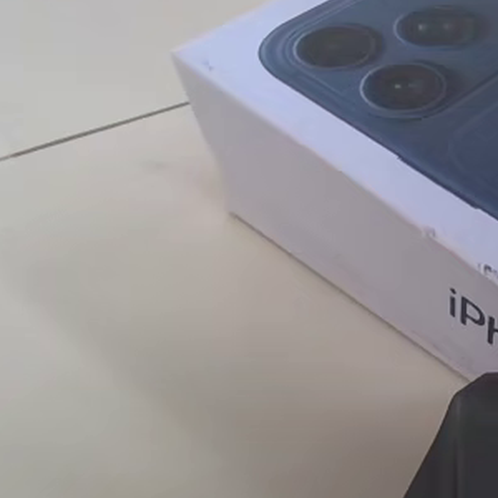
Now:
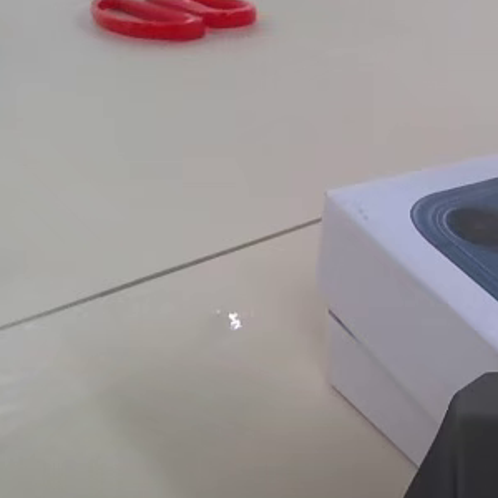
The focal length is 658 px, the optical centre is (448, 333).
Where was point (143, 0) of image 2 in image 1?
out of view
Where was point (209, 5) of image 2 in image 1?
out of view
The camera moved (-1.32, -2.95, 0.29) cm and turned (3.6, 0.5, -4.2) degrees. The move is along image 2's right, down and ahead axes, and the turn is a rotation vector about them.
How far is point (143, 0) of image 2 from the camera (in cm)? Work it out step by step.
Match in image 1: out of view, so can't triangulate
Estimated depth ~ 41.1 cm
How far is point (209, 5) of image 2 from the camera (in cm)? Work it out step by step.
Match in image 1: out of view, so can't triangulate
Estimated depth ~ 43.5 cm
